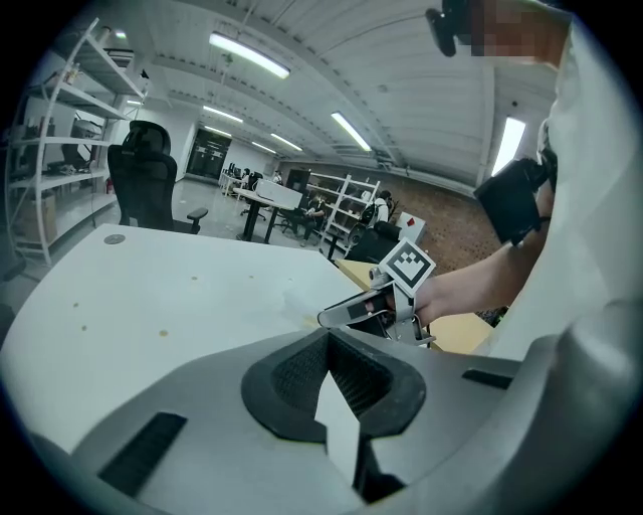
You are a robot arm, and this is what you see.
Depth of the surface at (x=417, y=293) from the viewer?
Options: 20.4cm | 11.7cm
20.4cm
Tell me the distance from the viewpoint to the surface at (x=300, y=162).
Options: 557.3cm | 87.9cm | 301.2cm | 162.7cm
557.3cm
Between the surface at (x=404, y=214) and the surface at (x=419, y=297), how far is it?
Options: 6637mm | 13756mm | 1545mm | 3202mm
3202mm
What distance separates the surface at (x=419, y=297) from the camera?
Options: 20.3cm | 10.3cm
20.3cm
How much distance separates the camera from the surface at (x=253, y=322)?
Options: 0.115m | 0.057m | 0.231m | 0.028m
0.231m
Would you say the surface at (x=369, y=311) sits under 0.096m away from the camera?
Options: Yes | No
No
